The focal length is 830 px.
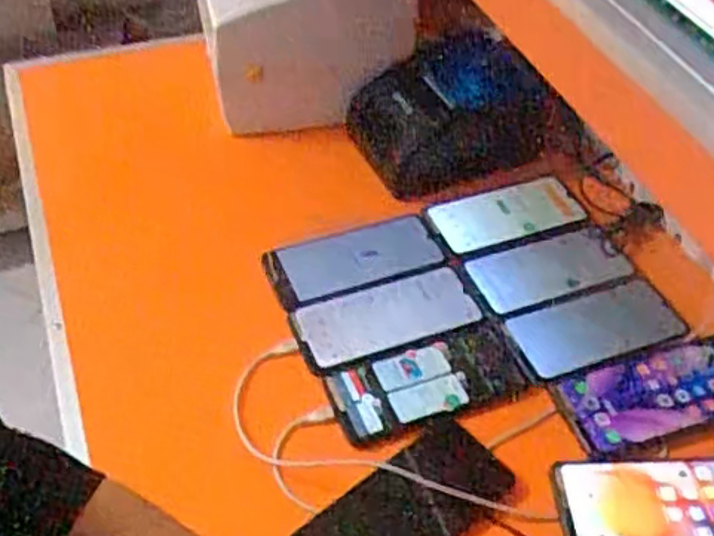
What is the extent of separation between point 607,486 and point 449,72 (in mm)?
422

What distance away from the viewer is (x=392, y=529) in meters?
0.59

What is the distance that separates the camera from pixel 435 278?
2.506ft

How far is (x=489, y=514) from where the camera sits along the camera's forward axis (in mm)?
610

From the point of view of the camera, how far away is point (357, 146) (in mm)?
945

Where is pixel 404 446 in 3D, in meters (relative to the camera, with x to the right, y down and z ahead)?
(0.037, 0.140, 0.653)

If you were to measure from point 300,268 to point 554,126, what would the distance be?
1.001ft

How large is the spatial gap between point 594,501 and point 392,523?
0.15 metres

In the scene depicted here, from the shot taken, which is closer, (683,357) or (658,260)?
(683,357)

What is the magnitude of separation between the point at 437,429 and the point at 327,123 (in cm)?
41.8

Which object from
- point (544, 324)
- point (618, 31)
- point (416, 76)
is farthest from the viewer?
point (416, 76)

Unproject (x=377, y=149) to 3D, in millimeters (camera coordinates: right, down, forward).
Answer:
(24, -134, 938)

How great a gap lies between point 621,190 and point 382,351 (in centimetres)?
35.0

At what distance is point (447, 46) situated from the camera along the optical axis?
2.625 feet

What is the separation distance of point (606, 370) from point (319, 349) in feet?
0.80

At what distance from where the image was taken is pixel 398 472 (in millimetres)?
607

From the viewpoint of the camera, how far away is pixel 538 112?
0.85 meters

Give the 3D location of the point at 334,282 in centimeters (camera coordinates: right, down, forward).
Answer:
(-2.1, 1.4, 77.4)

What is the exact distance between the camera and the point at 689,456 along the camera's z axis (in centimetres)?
65.2

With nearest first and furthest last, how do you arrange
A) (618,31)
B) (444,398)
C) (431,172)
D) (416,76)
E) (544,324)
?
1. (618,31)
2. (444,398)
3. (544,324)
4. (416,76)
5. (431,172)

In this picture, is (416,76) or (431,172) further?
(431,172)

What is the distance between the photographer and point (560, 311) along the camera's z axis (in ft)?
2.49

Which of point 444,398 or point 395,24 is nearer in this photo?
point 444,398
